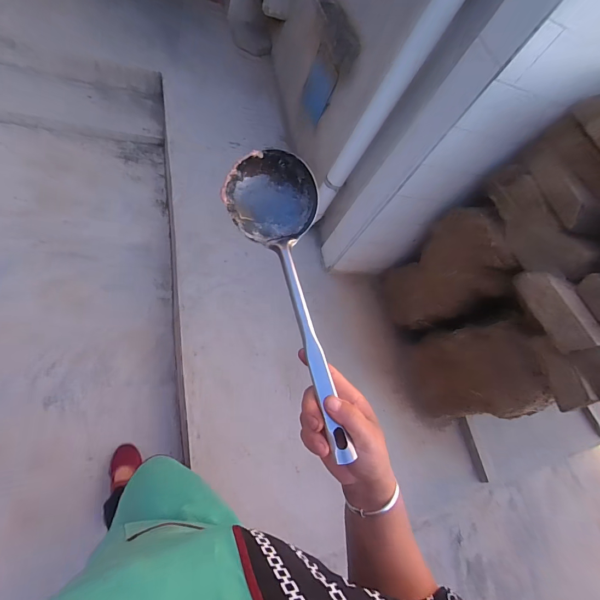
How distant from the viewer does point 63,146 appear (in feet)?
5.02

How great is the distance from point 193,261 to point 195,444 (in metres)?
0.69

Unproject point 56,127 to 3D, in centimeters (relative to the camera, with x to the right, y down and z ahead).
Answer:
(-110.1, -78.0, 154.6)

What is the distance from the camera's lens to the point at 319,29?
63.85 inches

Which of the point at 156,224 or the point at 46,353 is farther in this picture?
the point at 156,224

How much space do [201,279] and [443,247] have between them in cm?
94.8

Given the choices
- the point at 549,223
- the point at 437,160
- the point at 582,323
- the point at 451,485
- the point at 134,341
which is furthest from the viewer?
the point at 451,485

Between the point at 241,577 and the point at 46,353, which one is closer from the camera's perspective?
the point at 241,577

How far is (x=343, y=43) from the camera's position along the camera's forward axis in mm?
1351

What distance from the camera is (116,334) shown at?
126.7 centimetres

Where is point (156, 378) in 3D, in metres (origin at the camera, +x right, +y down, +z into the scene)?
(-0.520, 0.284, 1.237)

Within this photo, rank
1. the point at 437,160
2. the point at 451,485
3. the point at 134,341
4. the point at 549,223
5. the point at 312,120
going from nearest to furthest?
the point at 549,223 → the point at 437,160 → the point at 134,341 → the point at 451,485 → the point at 312,120

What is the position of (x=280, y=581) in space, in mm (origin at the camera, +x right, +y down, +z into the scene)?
(-13, 190, 230)

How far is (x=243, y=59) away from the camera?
6.715 ft

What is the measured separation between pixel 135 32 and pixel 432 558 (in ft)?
9.35

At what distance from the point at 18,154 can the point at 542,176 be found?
1.98m

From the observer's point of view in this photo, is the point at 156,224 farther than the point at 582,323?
Yes

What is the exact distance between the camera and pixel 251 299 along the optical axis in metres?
1.34

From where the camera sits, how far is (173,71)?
5.865ft

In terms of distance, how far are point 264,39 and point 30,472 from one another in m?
2.48

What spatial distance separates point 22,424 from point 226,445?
623 millimetres

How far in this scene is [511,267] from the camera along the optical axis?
3.424 feet

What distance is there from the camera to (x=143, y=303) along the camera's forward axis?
134.1cm
